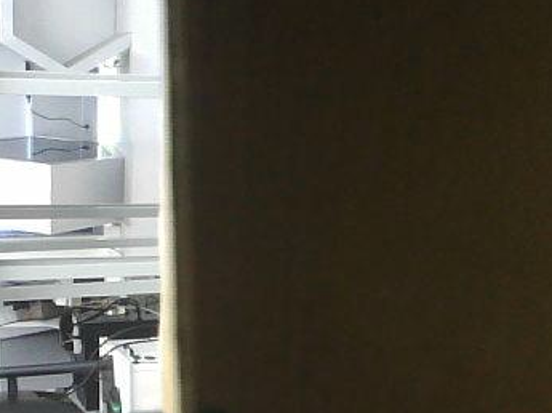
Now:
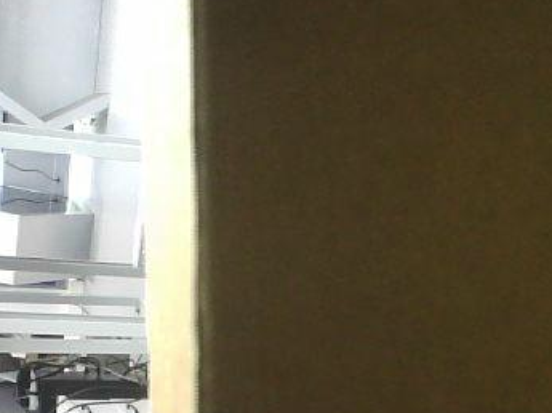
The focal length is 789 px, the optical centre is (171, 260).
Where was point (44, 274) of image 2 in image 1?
[80, 220]
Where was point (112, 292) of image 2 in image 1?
[149, 233]
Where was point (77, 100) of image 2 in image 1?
[99, 42]
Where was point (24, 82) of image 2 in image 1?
[44, 28]
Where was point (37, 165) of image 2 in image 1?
[65, 113]
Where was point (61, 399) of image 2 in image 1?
[103, 340]
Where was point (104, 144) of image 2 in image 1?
[129, 83]
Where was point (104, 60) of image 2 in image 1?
out of view
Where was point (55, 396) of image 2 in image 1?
[97, 338]
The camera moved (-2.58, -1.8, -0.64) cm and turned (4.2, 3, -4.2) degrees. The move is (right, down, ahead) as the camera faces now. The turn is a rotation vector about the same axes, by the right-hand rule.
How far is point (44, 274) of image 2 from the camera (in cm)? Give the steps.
Same point in image 1: (80, 220)
Lens distortion: small
Corrected for the turn = (80, 220) rotated by (-4.2, -3, 4.2) degrees = (39, 270)
Shift in x = 39 - 44 = -5 px, too small to triangulate
Depth by eye ~ 343.2 cm
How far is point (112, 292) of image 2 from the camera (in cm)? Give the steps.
Same point in image 1: (149, 233)
Lens distortion: small
Corrected for the turn = (149, 233) rotated by (-4.2, -3, 4.2) degrees = (107, 288)
Shift in x = 107 - 112 = -5 px, too small to triangulate
Depth by eye ~ 351.3 cm
